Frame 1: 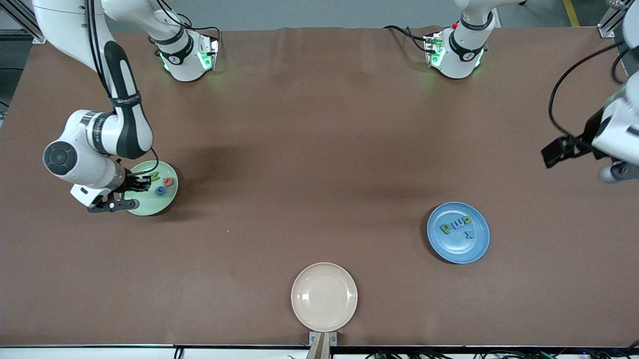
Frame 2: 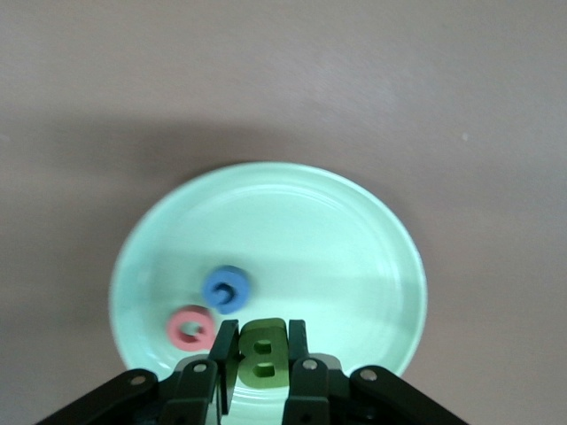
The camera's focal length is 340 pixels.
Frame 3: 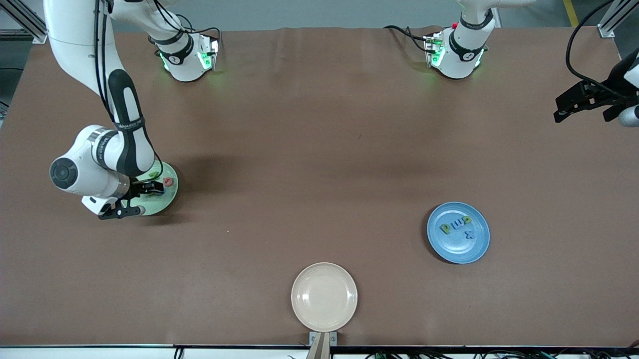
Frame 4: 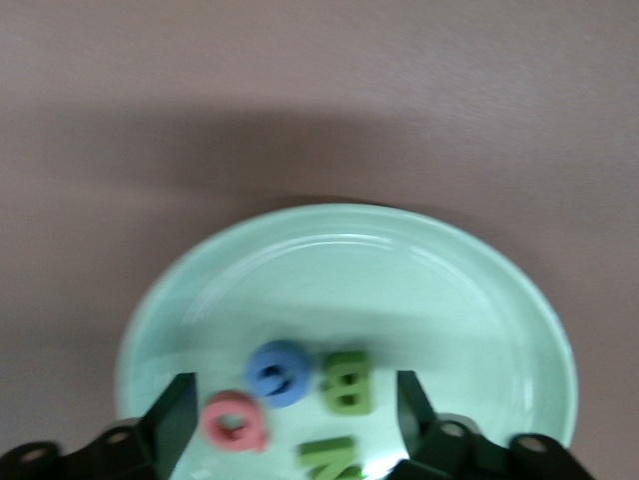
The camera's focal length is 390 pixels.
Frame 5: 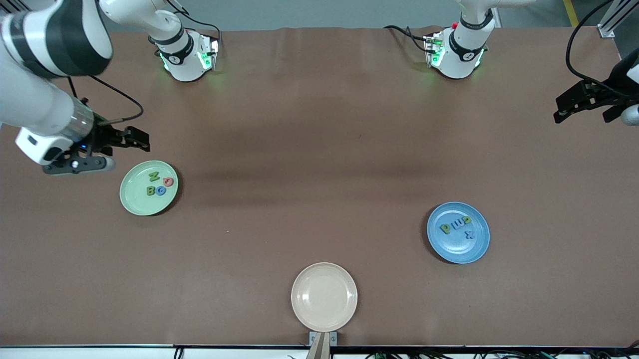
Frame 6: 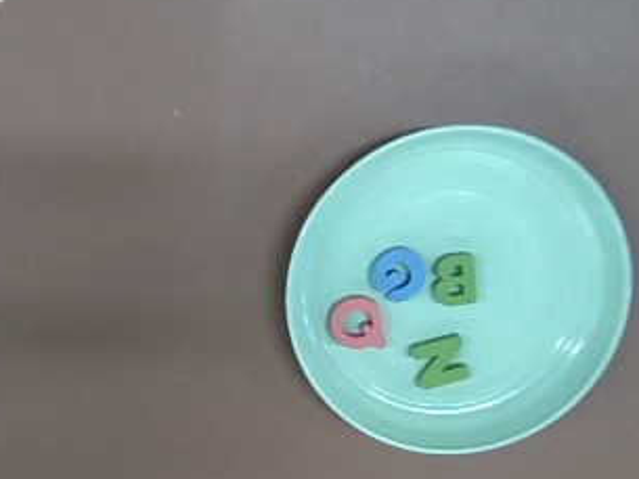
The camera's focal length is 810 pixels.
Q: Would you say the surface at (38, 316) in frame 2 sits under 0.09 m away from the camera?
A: Nope.
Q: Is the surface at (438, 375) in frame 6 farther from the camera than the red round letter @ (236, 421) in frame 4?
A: Yep.
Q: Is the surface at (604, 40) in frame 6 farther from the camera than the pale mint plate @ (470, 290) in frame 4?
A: Yep.
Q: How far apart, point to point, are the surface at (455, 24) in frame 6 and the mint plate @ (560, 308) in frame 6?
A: 0.179 m.
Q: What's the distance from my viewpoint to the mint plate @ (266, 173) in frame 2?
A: 0.201 m.
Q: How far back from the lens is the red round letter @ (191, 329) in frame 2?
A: 0.238 m.
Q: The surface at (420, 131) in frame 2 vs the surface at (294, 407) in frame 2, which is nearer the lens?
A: The surface at (294, 407) in frame 2.
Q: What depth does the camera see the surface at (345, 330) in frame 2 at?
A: 0.243 m.
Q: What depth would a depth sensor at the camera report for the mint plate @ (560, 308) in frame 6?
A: 0.504 m.
